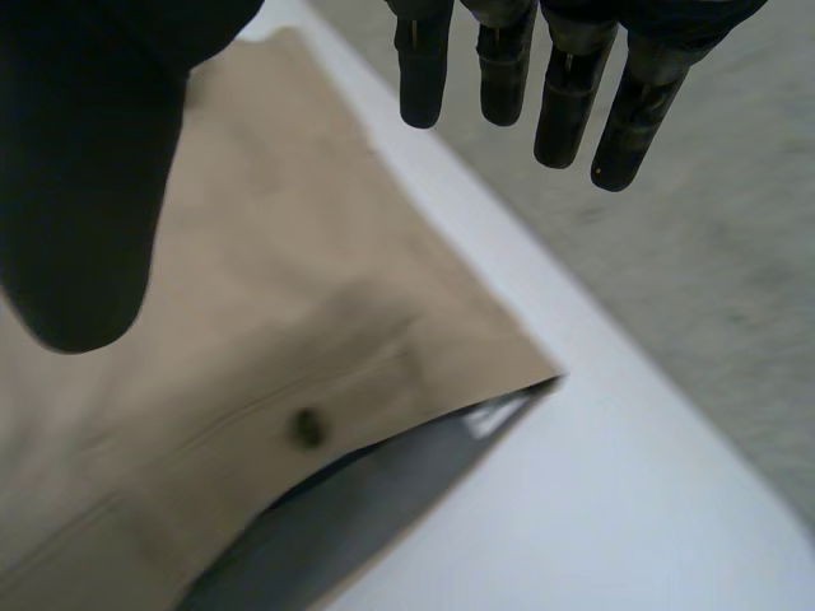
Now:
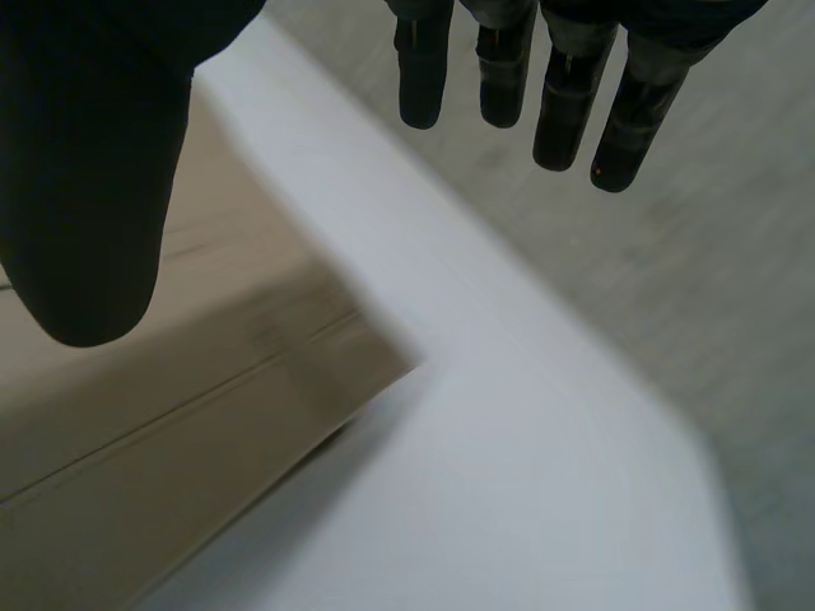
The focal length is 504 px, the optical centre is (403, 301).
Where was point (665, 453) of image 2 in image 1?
[763, 544]
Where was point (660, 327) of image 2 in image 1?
[762, 402]
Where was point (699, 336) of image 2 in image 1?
[810, 417]
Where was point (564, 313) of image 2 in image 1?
[653, 377]
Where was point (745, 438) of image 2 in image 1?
out of view
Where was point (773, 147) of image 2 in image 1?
out of view
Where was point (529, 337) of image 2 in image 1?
[613, 401]
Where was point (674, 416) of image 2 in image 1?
[776, 503]
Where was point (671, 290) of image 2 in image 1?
[777, 364]
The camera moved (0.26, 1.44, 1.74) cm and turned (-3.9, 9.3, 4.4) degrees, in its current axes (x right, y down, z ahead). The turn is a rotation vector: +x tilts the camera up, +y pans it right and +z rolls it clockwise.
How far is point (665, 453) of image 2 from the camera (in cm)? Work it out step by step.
Match in image 1: (763, 544)
Lens distortion: small
Without the rotation = (763, 544) rotated by (3.9, -9.3, -4.4) degrees = (658, 461)
Parallax in y = 461 - 453 = 8 px, too small to triangulate
Depth ≈ 55.0 cm
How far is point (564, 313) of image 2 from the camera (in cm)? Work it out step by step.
Match in image 1: (653, 377)
Lens distortion: small
Without the rotation = (653, 377) rotated by (3.9, -9.3, -4.4) degrees = (560, 324)
Parallax in y = 324 - 313 = 11 px
Pixels from centre = 324 - 301 = 23 px
Depth = (focal length * move down - pixels from centre * move ahead) / parallax = (504 * 1.44 - 23 * 1.74) / 11 = (725.76 - 40.02) / 11 = 685.74 / 11 = 62.3 cm
